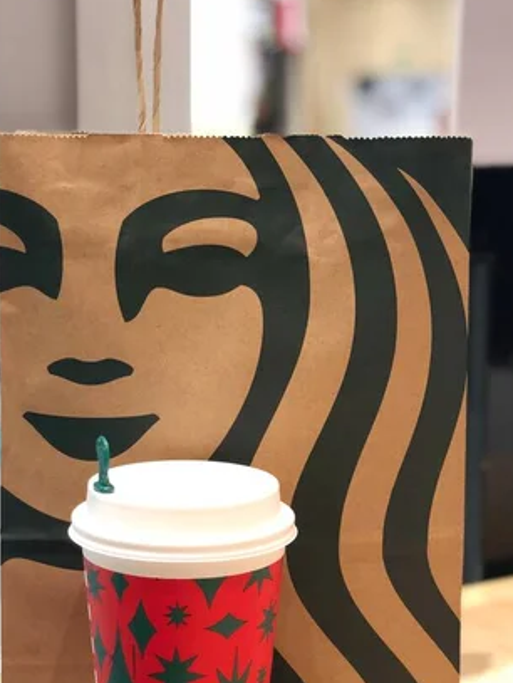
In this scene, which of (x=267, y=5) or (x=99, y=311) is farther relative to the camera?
(x=267, y=5)

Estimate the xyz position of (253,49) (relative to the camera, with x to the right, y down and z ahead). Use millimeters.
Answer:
(-3, -286, 1173)

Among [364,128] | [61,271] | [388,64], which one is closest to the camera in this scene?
[61,271]

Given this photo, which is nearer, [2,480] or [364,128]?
[2,480]

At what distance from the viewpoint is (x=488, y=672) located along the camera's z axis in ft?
2.89

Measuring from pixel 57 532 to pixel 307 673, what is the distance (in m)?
0.17

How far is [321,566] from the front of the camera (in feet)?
2.26

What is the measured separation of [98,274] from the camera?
0.66 m

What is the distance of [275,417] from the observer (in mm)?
679

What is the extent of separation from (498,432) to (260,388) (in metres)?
0.55

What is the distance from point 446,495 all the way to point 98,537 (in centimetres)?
22

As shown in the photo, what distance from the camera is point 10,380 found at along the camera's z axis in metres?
0.66

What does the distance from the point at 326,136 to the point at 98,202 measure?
0.43 feet

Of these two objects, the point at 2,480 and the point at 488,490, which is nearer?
the point at 2,480

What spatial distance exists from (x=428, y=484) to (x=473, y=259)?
0.47 meters

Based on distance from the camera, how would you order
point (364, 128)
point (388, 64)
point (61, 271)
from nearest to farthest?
point (61, 271)
point (364, 128)
point (388, 64)

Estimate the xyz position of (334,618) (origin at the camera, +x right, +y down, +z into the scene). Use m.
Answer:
(0.05, 0.16, 0.69)

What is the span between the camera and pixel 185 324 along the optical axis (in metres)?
0.67

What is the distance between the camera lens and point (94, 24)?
36.9 inches

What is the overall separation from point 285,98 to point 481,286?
0.85 ft

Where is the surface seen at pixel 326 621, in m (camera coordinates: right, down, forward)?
(0.04, 0.16, 0.69)

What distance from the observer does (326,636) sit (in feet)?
2.27

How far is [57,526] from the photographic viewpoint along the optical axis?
0.67 metres
